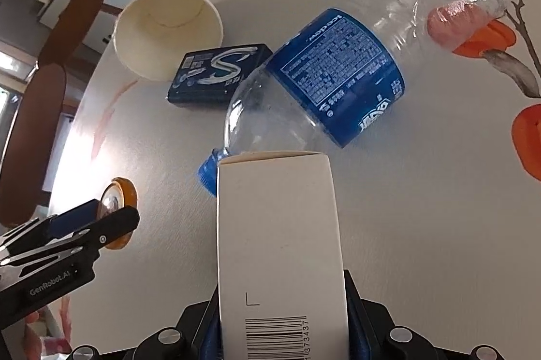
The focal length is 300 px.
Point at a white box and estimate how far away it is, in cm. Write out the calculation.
Location: (282, 287)
Edges: (219, 293), (343, 284)
Apparent size = sqrt((343 - 219)**2 + (293 - 284)**2) = 124 px
Real size ~ 4.0 cm
Distance = focal length * real size / apparent size = 300 * 4.0 / 124 = 9.7 cm
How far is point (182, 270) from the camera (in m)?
0.214
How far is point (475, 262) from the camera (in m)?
0.132
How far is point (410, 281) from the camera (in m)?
0.145
